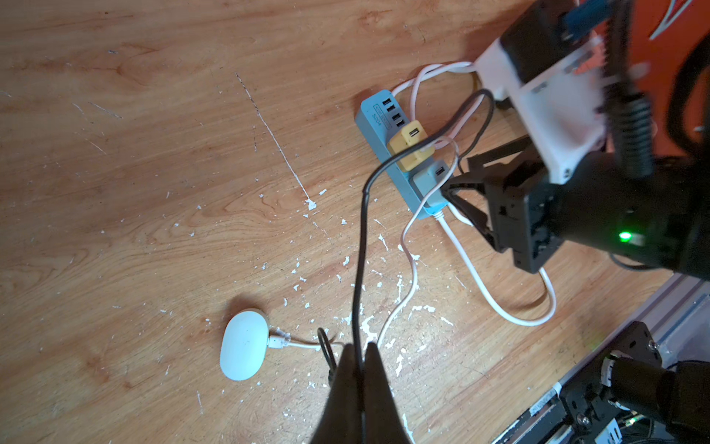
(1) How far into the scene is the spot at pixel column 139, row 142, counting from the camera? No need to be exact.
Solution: About 27 cm.
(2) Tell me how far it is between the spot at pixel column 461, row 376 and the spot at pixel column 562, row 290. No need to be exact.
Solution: About 21 cm.
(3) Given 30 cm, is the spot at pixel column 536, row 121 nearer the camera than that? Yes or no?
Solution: Yes.
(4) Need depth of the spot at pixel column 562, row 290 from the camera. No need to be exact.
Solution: About 38 cm.
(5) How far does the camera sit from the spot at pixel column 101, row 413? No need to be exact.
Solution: About 23 cm.
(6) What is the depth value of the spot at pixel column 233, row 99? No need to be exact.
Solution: About 30 cm.
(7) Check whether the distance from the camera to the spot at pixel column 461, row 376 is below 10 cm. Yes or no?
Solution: No.
